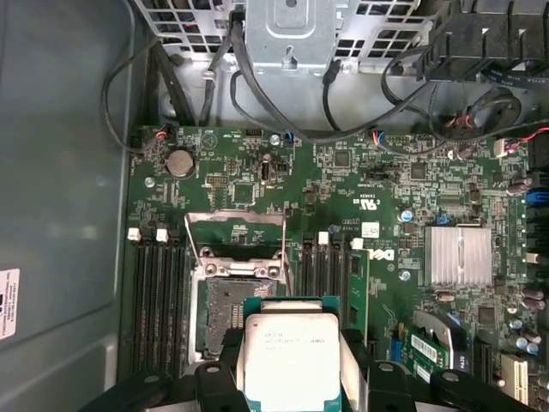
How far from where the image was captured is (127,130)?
25.7 cm

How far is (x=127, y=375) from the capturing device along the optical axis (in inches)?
9.86

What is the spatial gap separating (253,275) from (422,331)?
0.119 meters

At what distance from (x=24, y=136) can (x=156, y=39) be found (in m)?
0.137

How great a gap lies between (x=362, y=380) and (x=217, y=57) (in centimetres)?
24.8

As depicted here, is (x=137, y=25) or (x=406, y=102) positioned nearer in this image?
(x=406, y=102)

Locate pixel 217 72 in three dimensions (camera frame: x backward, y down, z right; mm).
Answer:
(-281, -114, -45)

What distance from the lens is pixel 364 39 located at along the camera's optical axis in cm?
24.5

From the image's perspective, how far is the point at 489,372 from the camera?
0.795 feet

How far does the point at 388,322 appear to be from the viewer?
0.251 m

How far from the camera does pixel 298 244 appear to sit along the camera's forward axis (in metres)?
0.255

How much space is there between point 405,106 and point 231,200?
0.144 metres

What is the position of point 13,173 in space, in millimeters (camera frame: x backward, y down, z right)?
(-150, -16, -115)

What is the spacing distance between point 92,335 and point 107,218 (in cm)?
7.7

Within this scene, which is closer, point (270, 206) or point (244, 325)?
point (244, 325)

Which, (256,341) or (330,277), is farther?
(330,277)

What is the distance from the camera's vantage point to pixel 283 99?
27.6 cm

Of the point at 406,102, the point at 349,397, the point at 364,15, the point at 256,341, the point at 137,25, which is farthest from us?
the point at 137,25

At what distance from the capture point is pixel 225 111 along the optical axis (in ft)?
0.912

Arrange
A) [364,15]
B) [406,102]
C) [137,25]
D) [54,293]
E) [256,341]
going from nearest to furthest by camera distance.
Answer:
[256,341] < [54,293] < [364,15] < [406,102] < [137,25]

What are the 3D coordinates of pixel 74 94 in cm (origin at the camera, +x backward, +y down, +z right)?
(-19.2, -6.6, -11.3)

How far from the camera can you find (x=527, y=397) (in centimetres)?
24.1

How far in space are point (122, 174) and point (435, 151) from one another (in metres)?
0.238
